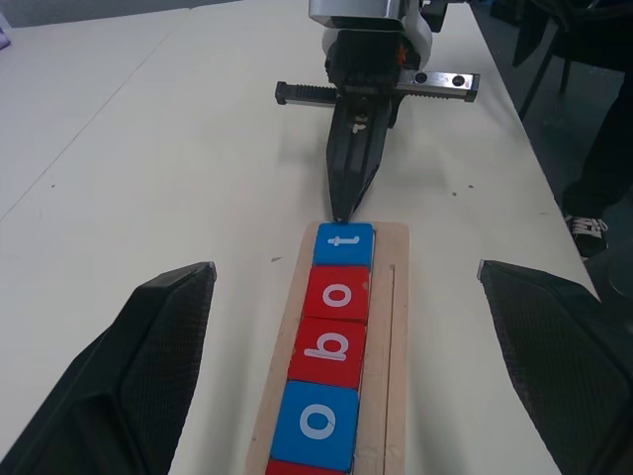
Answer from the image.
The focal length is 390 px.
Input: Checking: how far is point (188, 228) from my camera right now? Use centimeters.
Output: The camera is 26.2 cm from point (188, 228).
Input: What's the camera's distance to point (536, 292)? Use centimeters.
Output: 8.0 cm, roughly.
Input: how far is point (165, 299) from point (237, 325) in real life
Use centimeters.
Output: Somewhere around 13.8 cm.
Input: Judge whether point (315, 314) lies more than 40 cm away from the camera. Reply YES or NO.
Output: NO.
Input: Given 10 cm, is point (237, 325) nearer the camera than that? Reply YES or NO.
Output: NO.
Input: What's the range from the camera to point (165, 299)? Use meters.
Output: I'd estimate 0.074 m.
